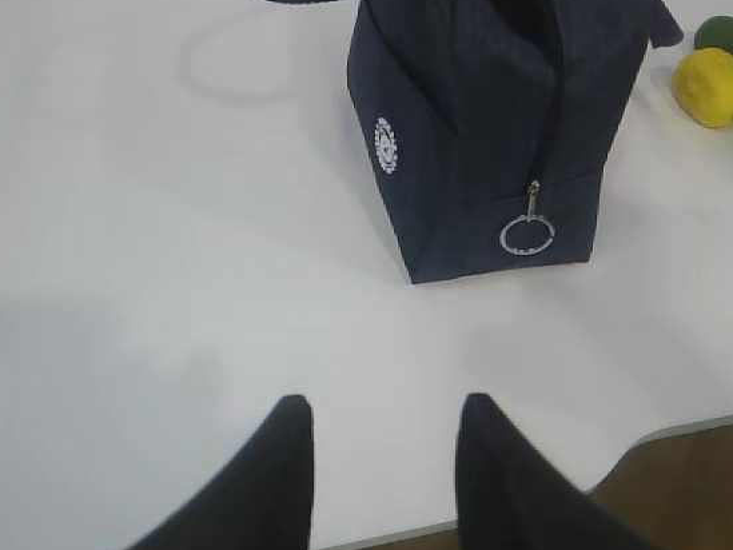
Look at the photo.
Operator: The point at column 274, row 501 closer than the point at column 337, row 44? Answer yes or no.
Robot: yes
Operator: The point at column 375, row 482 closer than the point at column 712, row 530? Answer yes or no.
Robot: yes
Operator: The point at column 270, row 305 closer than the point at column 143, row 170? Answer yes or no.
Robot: yes
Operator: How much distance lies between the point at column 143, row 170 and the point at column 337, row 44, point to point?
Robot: 0.208 metres
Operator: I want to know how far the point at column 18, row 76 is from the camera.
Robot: 0.555 metres
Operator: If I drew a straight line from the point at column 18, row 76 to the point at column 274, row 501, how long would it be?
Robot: 0.581 metres
